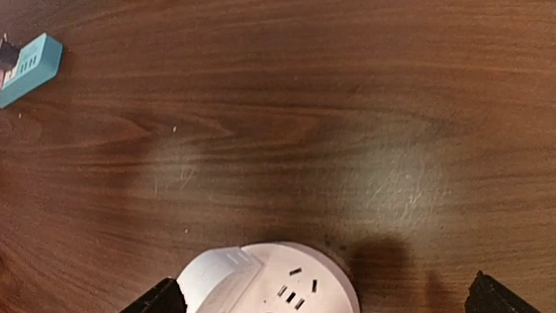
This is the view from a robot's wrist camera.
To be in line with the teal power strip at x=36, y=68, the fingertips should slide 34.1cm left.
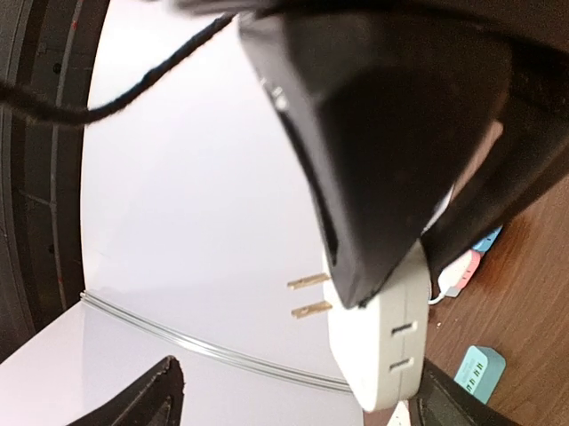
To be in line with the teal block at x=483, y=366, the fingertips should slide 22.0cm right.
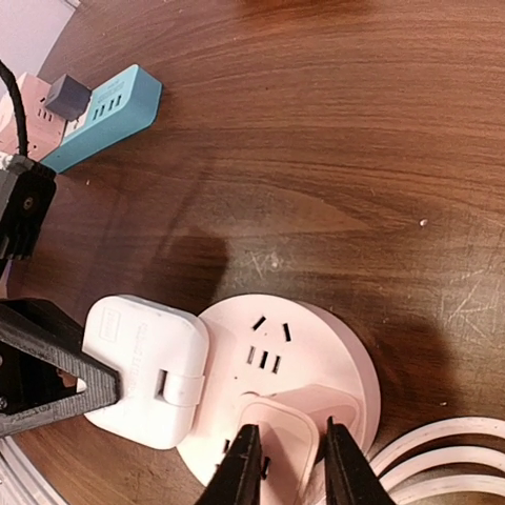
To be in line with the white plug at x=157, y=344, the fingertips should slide 5.5cm left.
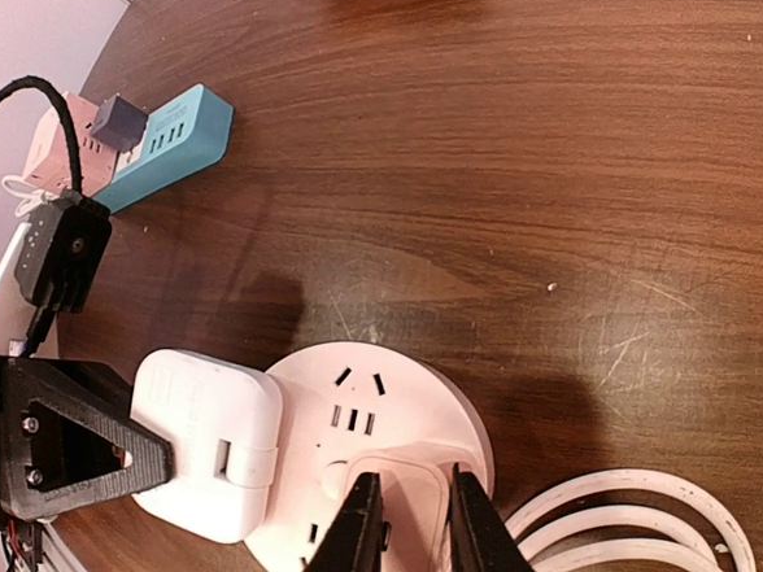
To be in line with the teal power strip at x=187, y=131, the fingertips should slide 14.2cm left.
